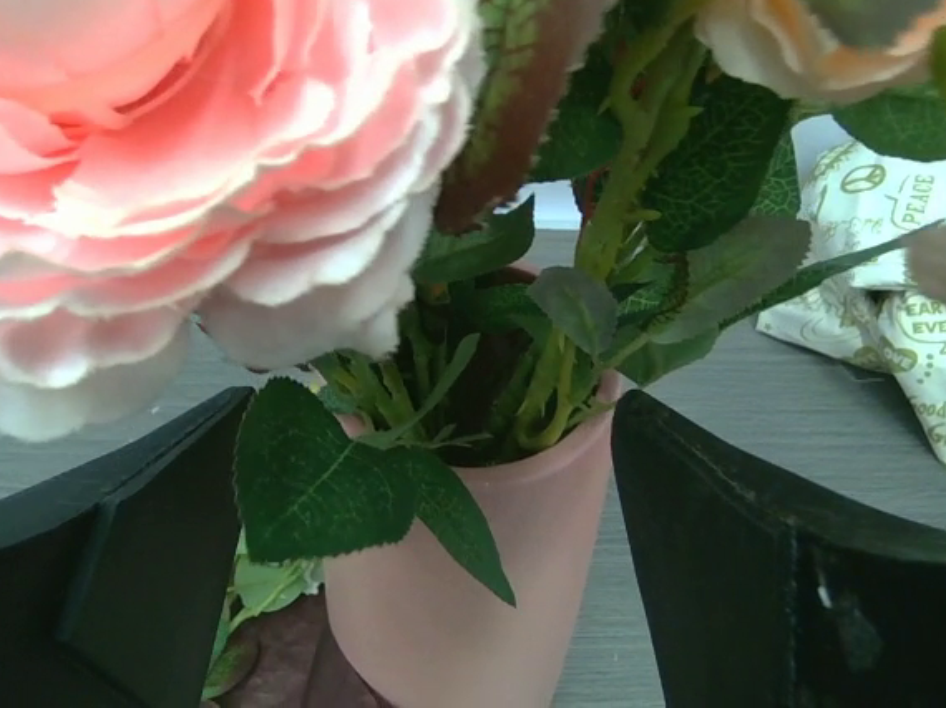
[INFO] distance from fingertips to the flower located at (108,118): 10.2 cm.
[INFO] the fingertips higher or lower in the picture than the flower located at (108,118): Lower.
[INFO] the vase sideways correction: 0.3 cm to the right.
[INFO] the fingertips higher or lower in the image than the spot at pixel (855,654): Higher.
